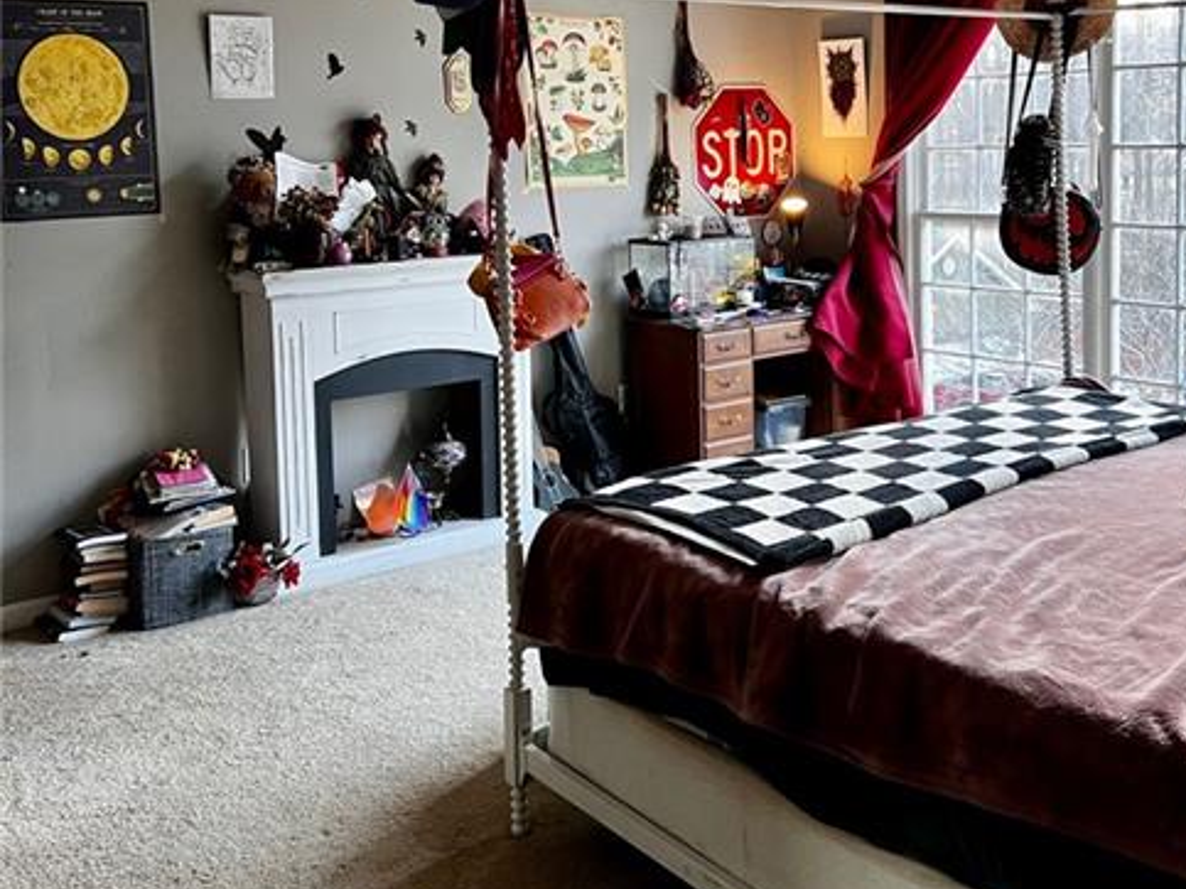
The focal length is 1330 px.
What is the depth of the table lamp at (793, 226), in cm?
590.2
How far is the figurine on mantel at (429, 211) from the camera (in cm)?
479.3
